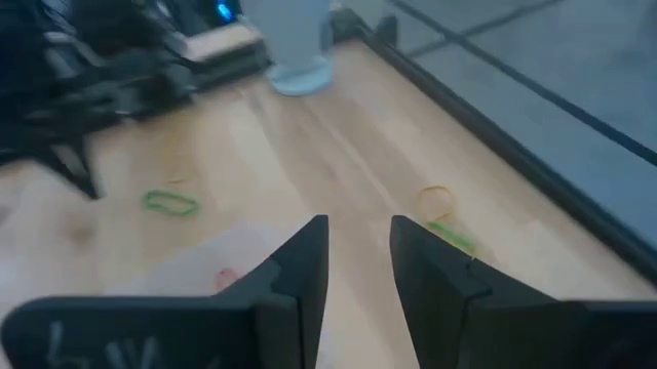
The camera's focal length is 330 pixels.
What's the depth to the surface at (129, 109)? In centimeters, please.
52.0 cm
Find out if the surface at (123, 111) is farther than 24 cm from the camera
yep
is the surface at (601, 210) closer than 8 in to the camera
nope
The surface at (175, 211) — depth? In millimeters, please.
410 mm
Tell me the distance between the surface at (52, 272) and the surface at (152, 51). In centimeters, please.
31.6 cm
